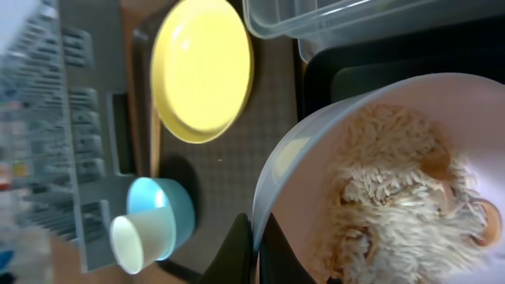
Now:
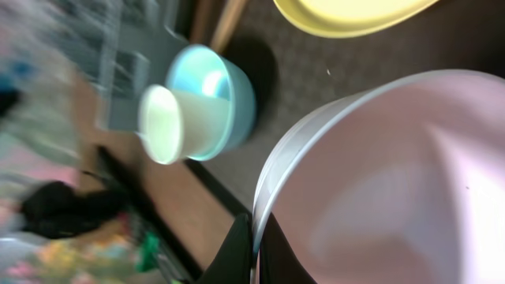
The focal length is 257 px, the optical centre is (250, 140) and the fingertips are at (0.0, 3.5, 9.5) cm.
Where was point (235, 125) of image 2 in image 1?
[179, 221]
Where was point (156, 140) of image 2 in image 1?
[126, 257]
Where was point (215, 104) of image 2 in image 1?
[161, 212]
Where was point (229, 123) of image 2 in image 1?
[173, 222]
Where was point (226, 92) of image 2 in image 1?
[165, 201]
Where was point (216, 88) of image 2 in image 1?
[163, 200]
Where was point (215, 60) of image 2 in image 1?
[151, 183]
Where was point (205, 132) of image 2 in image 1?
[160, 236]
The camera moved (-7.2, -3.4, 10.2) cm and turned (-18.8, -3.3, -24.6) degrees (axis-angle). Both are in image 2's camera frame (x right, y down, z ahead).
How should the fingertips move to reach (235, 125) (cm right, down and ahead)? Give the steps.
Match in image 1: (179, 221)
Lens distortion: small
Corrected for the turn = (179, 221) rotated by (18.8, 3.3, 24.6) degrees = (188, 104)
Shift in x = 188 − 235 = -47 px
Pixels from centre = 188 − 250 = -62 px
Depth = (focal length × move right − pixels from centre × move ahead) / shift = (257 × (-7.2) − (-62) × 10.2) / (-47) = (-1850.4 − (-632.4)) / (-47) = -1218 / (-47) = 25.9 cm
Right of the camera = (x − centre x) × depth / focal length = (235 − 250) × 25.9 / 257 = -1.5 cm
Down from the camera = (y − centre y) × depth / focal length = (125 − 140) × 25.9 / 257 = -1.5 cm
Offset = (right, down, depth) − fingertips = (-1.5, -1.5, 25.9) − (0.0, 3.5, 9.5) = (-1.5, -5.0, 16.4) cm
Between the fingers? no
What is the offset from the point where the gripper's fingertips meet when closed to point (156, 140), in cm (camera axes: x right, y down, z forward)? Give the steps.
Match in image 1: (126, 257)
Lens distortion: small, but the parallax is too slight for a reliable depth
Depth ≈ 26.2 cm
Right of the camera = (x − centre x) × depth / focal length = (156 − 250) × 26.2 / 257 = -9.6 cm
Down from the camera = (y − centre y) × depth / focal length = (140 − 140) × 26.2 / 257 = 0.0 cm
Offset = (right, down, depth) − fingertips = (-9.6, 0.0, 26.2) − (0.0, 3.5, 9.5) = (-9.6, -3.5, 16.7) cm
Between the fingers? no
